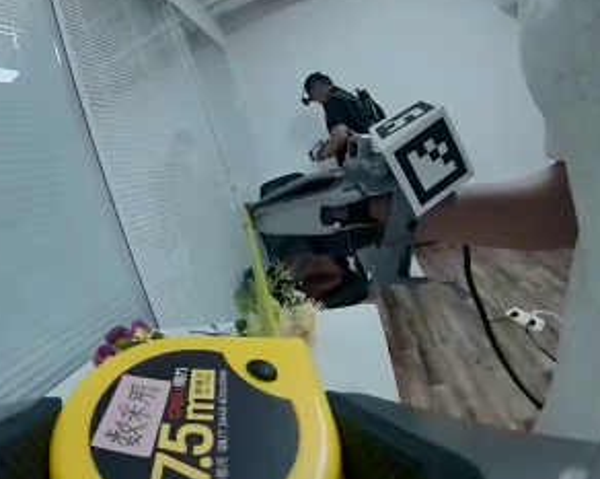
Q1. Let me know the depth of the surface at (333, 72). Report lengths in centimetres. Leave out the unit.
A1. 268.0

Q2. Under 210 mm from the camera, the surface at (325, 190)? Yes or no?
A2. No.

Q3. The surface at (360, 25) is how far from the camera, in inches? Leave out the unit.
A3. 102.1

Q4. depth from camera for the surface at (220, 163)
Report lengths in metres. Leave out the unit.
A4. 1.704

